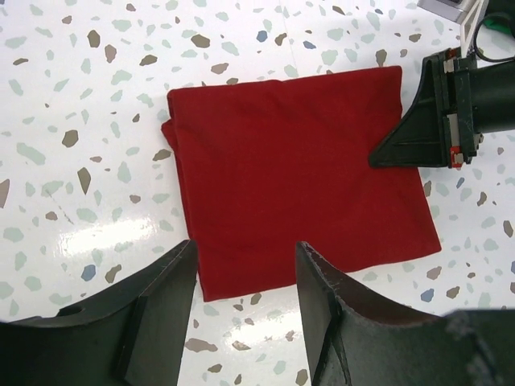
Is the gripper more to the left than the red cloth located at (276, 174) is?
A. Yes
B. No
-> A.
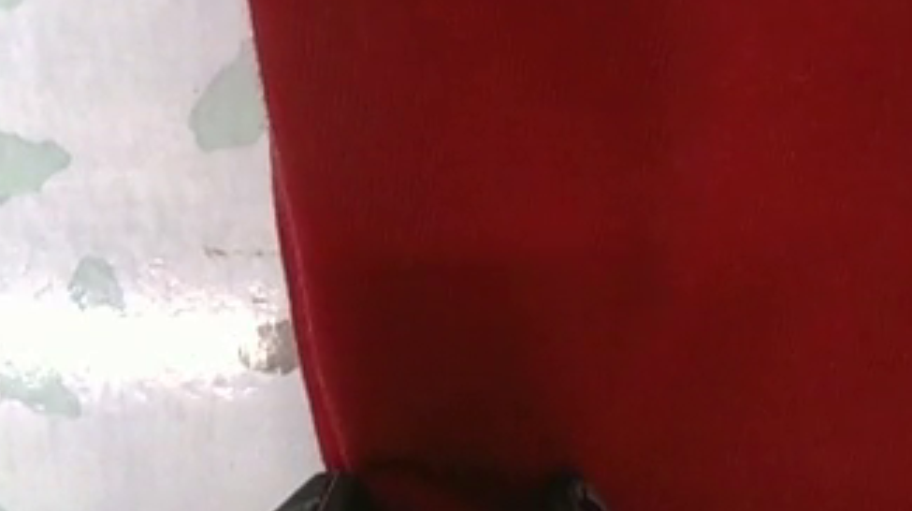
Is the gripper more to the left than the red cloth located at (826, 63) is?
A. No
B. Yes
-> B.
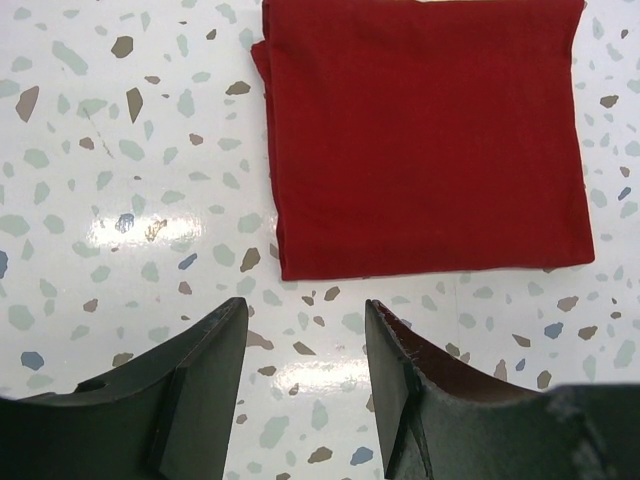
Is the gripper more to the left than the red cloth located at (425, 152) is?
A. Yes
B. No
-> A.
